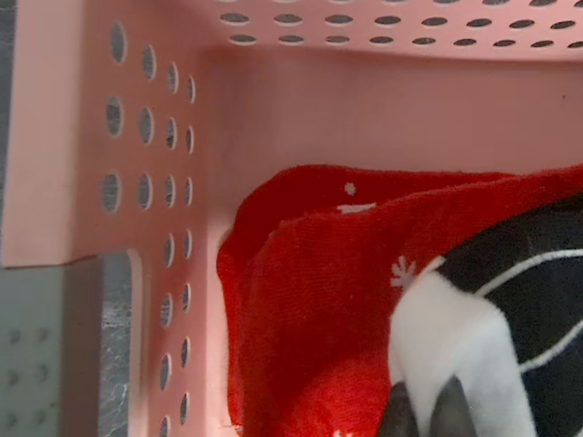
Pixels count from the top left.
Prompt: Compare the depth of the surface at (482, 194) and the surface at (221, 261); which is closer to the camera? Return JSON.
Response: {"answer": "surface at (482, 194)"}

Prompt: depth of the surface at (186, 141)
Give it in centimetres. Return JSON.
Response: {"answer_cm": 15.6}

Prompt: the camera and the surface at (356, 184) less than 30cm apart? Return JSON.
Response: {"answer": true}

